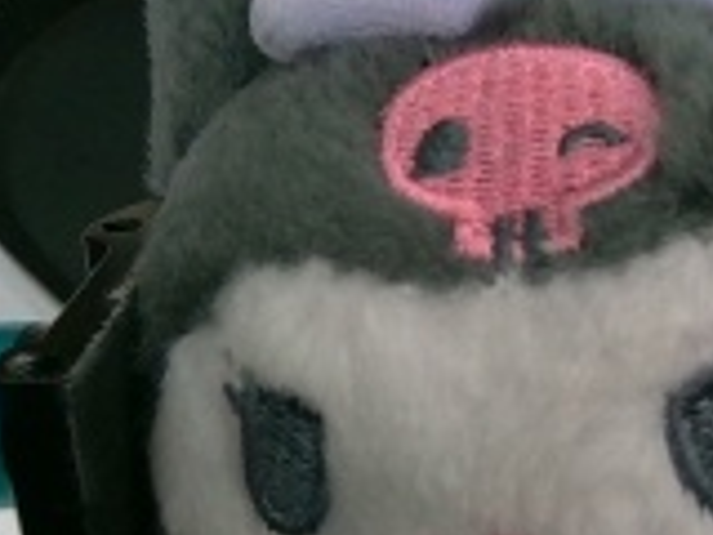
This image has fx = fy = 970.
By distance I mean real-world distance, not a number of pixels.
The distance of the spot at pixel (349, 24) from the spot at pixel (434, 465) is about 4 centimetres.
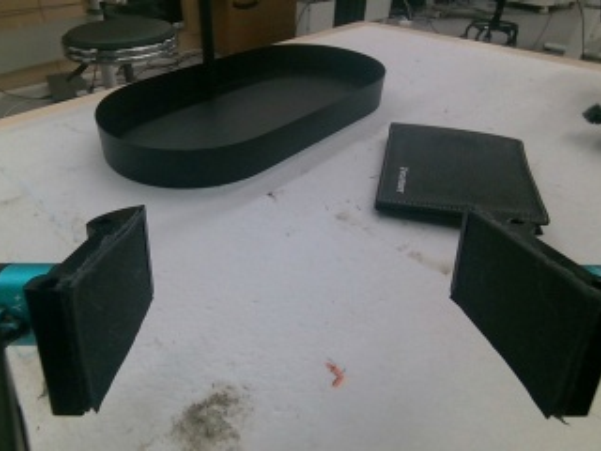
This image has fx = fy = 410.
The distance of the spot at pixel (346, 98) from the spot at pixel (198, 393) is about 27 centimetres.
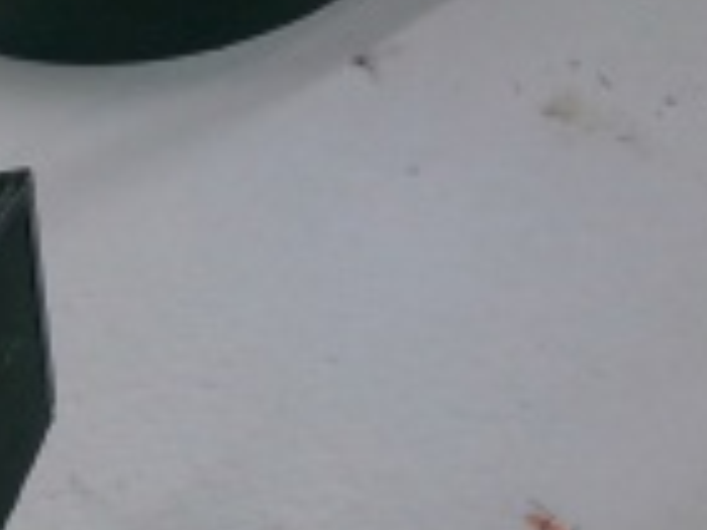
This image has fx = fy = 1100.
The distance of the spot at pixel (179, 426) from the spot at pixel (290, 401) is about 2 centimetres.
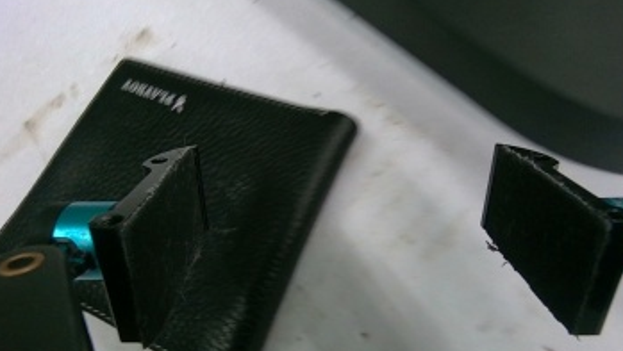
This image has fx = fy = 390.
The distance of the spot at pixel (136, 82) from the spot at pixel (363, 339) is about 14 centimetres.
